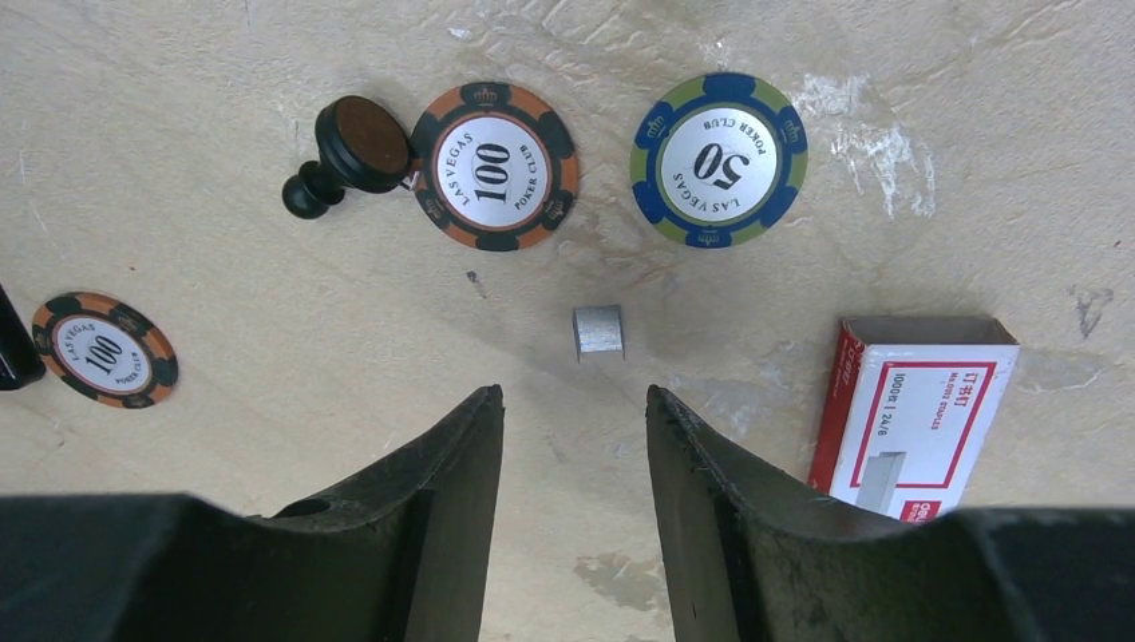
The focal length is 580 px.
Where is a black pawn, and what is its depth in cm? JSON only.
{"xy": [360, 134], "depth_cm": 12.1}
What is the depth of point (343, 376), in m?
0.172
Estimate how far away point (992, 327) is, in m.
0.146
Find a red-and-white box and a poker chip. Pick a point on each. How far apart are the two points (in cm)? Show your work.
Red-and-white box: pixel (924, 368), depth ≈ 14.2 cm
Poker chip: pixel (719, 157), depth ≈ 13.0 cm
Difference in the image plane ≈ 7.2 cm
Depth difference = 14.2 - 13.0 = 1.2 cm
Distance = √(difference in the image plane² + depth difference²) = √(7.2² + 1.2²) = 7.3 cm
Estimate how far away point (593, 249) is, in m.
0.147
